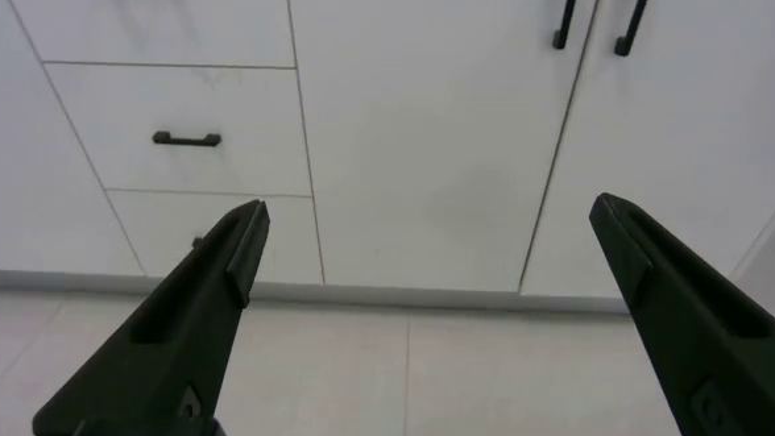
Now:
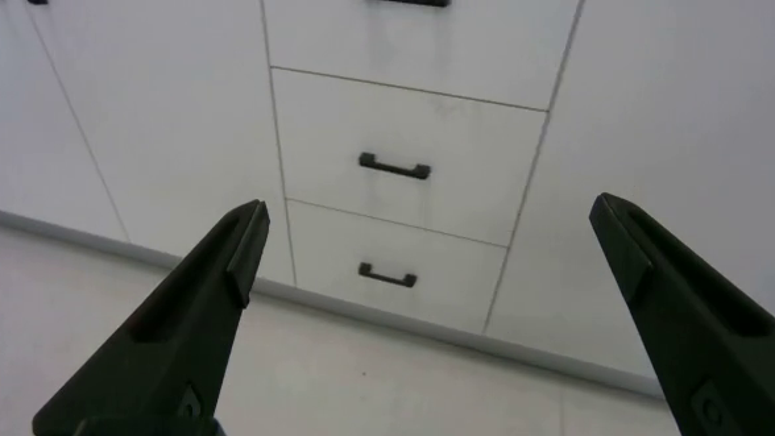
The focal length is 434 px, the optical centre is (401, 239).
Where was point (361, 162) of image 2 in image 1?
[157, 140]
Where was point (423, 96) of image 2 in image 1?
[189, 70]
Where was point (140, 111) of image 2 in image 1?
out of view
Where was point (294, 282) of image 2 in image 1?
[143, 271]
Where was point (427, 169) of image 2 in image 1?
[218, 137]
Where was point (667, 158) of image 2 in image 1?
[403, 92]
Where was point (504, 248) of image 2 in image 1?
[309, 198]
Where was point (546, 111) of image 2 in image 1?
[294, 68]
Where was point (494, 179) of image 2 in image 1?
[277, 136]
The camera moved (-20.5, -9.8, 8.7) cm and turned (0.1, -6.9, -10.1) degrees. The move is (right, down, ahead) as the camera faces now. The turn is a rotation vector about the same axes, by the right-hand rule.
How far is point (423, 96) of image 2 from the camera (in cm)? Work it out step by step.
Match in image 1: (189, 70)
Lens distortion: small
With the camera's turn undone = (189, 70) rotated by (-0.1, 6.9, 10.1) degrees = (281, 50)
Shift in x = 281 - 423 = -142 px
Pixels from centre = 281 - 401 = -120 px
Depth = (focal length × move right - pixels from centre × move ahead) / shift = (434 × (-20.5) - (-120) × 8.7) / (-142) = (-8897 - (-1044)) / (-142) = -7853 / (-142) = 55.3 cm
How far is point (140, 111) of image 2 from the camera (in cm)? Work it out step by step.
Match in image 1: out of view, so can't triangulate
Estimated depth ≈ 69.0 cm
